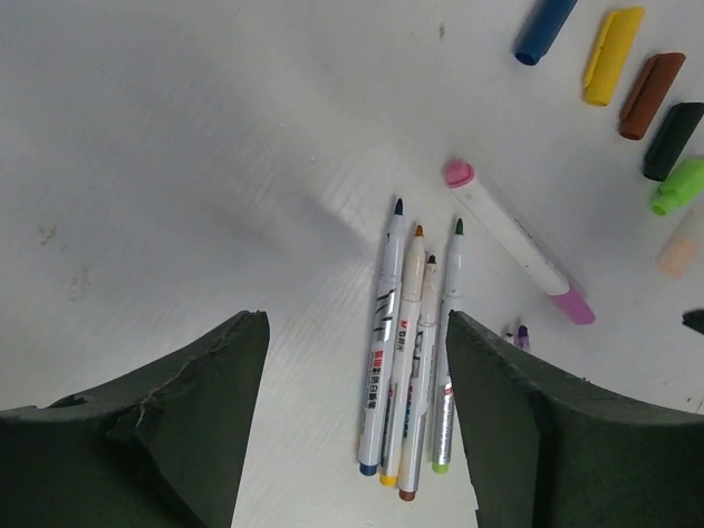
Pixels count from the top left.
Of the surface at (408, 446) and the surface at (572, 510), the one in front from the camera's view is the surface at (572, 510).
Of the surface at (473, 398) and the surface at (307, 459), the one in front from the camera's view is the surface at (473, 398).
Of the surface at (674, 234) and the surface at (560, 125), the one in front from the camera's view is the surface at (560, 125).
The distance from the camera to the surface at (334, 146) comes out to 17.2 cm.
